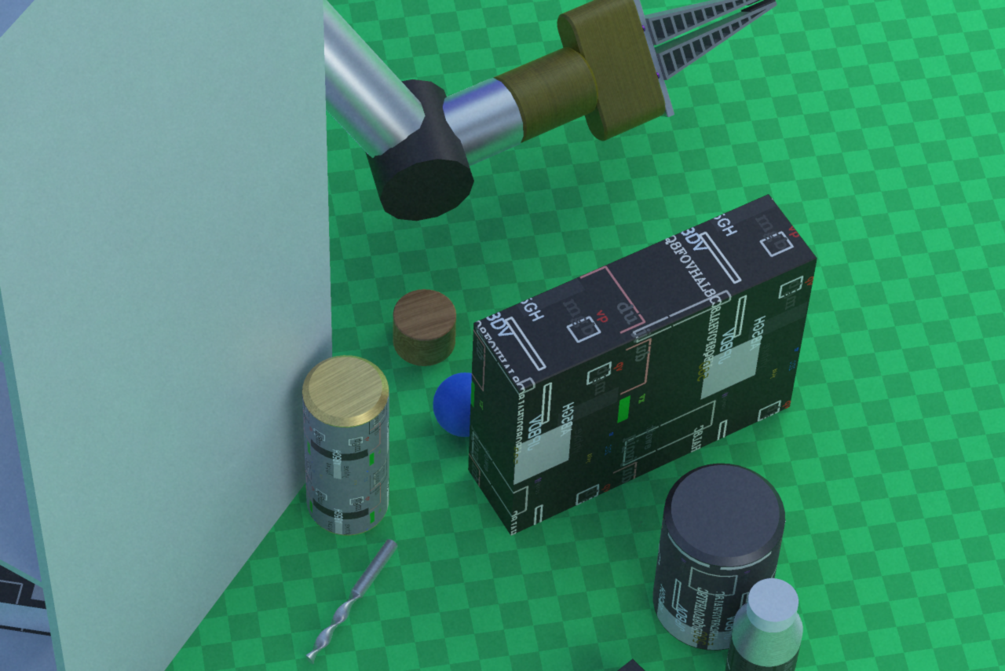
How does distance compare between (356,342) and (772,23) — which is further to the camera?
(772,23)

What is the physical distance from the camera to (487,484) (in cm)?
204.4

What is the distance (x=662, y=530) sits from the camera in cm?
194.5

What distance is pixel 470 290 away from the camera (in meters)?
2.156

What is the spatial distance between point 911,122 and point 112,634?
2.371ft

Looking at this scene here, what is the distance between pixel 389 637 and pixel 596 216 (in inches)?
14.26

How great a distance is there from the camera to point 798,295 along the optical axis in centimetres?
199.7

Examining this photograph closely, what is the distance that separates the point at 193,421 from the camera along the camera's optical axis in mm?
1833

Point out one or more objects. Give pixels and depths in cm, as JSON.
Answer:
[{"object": "box", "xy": [637, 362], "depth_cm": 195.6}]

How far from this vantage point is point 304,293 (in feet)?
6.241

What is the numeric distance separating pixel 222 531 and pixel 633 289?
29.4cm

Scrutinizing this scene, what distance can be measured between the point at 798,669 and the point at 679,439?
173 mm

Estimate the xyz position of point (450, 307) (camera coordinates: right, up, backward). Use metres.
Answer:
(-0.035, 0.019, -2.109)

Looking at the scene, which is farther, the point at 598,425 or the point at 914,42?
the point at 914,42

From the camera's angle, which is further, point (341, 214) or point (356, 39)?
point (341, 214)

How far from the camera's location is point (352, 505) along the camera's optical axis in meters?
2.008

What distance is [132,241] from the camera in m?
1.638

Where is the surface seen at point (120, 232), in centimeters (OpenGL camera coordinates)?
(-19.5, 5.3, -161.9)
